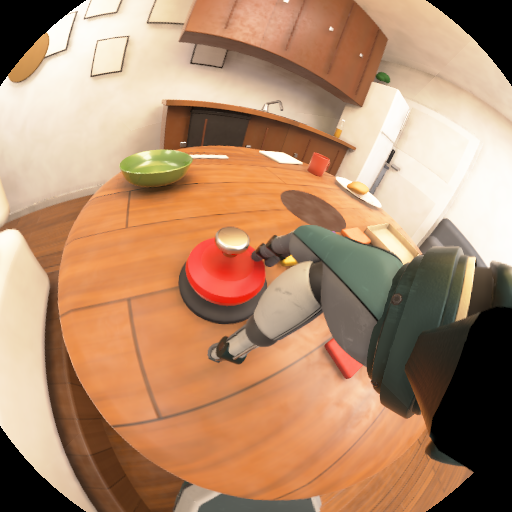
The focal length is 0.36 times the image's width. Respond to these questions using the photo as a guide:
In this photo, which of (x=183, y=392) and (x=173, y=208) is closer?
(x=183, y=392)

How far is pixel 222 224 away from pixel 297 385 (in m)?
0.274

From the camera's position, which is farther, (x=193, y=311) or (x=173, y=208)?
(x=173, y=208)

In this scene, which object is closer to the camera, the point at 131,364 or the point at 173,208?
the point at 131,364

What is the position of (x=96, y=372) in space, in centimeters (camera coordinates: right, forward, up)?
(-16.3, 11.1, -11.9)

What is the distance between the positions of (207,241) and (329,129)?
3.069 m

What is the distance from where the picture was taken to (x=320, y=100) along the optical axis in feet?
5.932

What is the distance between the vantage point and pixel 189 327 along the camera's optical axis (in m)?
0.184

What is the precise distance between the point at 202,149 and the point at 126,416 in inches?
31.20

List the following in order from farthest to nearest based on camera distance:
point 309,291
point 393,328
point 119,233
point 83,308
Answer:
point 119,233, point 83,308, point 309,291, point 393,328

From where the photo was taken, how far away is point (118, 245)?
0.228 m

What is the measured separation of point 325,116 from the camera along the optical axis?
80.59 inches

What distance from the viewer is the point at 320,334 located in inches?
8.55

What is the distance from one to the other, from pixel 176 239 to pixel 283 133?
1.490 meters

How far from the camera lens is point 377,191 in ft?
6.982

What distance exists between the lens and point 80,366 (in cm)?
10.8

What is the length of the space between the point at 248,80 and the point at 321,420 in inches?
93.59

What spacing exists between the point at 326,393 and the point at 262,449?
0.096 meters

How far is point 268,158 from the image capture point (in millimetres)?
734

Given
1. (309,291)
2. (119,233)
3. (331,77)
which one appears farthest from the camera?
(331,77)

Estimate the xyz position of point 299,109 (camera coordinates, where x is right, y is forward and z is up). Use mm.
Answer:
(567, 1839, 1911)

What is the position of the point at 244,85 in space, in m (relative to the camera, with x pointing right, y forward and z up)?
(-0.122, 1.374, 1.811)

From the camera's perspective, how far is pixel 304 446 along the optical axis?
11.2cm
